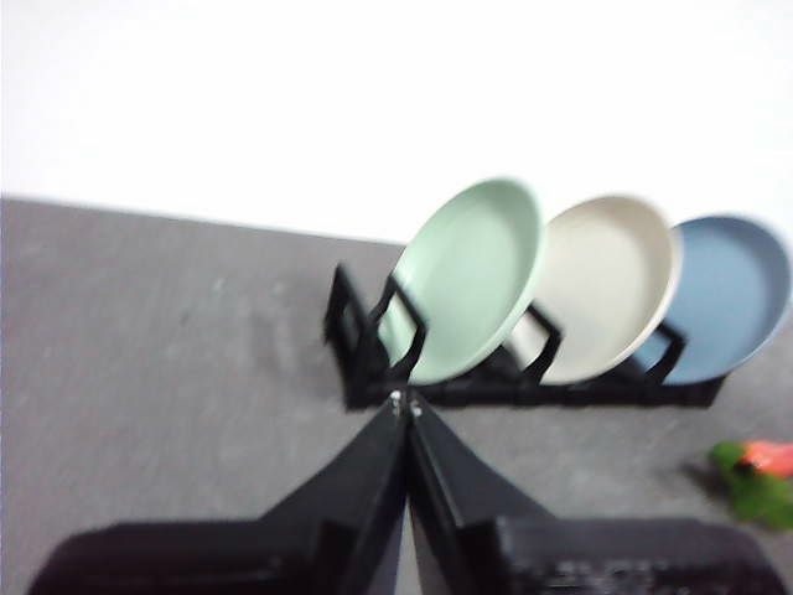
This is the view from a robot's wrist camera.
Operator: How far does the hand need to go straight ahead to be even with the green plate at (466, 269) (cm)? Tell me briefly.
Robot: The gripper's remaining advance to be level with the green plate at (466, 269) is 38.6 cm.
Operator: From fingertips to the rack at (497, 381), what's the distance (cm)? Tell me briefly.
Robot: The rack at (497, 381) sits 40.8 cm from the gripper's fingertips.
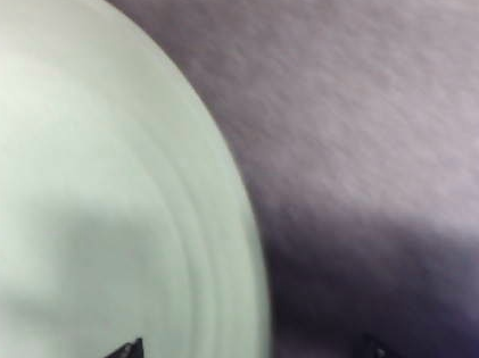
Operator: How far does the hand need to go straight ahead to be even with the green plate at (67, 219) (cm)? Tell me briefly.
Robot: The gripper's remaining advance to be level with the green plate at (67, 219) is 3.7 cm.
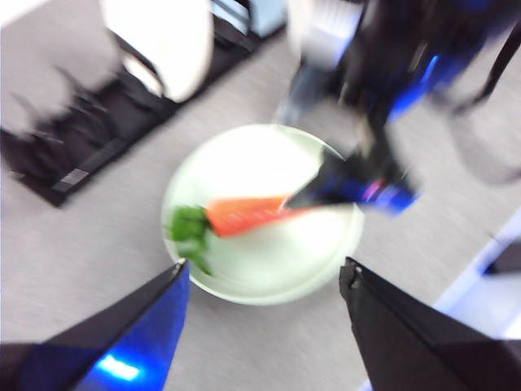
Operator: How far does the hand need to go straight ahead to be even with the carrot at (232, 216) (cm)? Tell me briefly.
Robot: The gripper's remaining advance to be level with the carrot at (232, 216) is 22.1 cm.
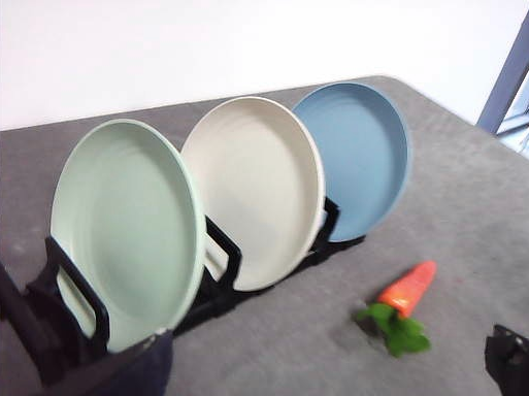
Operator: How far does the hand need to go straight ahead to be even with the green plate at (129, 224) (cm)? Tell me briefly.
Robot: The gripper's remaining advance to be level with the green plate at (129, 224) is 29.7 cm.
